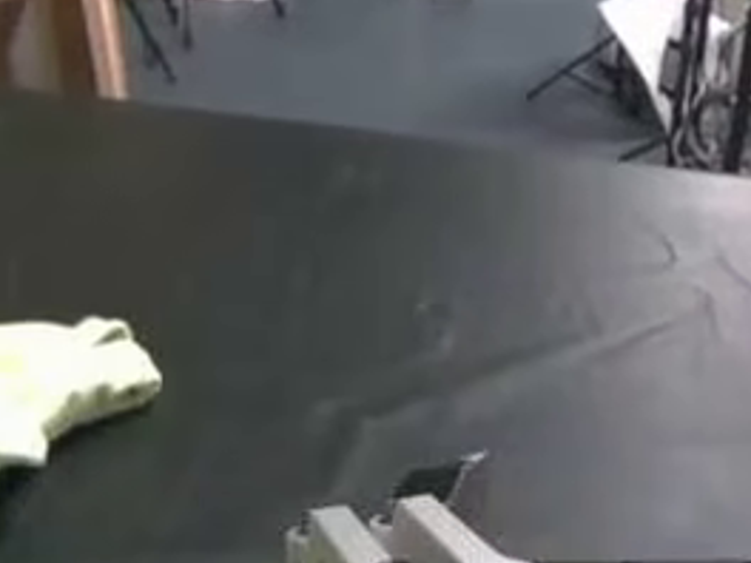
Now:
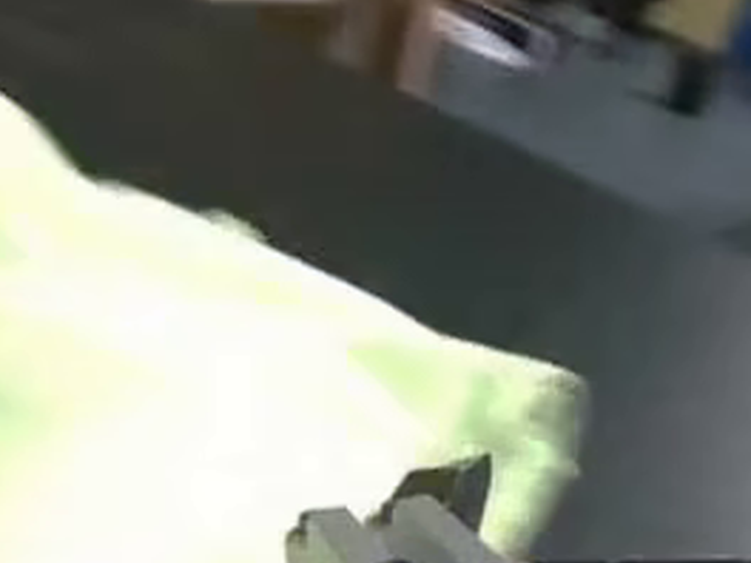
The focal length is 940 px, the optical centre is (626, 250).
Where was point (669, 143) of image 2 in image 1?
[444, 29]
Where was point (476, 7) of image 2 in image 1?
out of view
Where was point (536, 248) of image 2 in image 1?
[178, 195]
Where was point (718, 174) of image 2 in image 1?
[503, 42]
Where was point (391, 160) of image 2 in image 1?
[23, 161]
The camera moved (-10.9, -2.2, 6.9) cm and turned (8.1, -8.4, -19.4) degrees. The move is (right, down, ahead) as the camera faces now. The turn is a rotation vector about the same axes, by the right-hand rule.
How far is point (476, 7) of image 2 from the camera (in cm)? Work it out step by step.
Match in image 1: out of view, so can't triangulate
Depth by eye ≈ 500.7 cm
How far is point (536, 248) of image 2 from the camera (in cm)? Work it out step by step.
Match in image 1: (178, 195)
Lens distortion: small
With the camera's turn undone = (178, 195) rotated by (-8.1, 8.4, 19.4) degrees = (356, 211)
Disparity in x = 356 − 536 = -180 px
Pixels from centre = 356 − 626 = -270 px
Depth = (focal length × move right − pixels from centre × move ahead) / disparity = (940 × (-10.9) − (-270) × 6.9) / (-180) = (-10246 − (-1863)) / (-180) = -8383 / (-180) = 46.6 cm
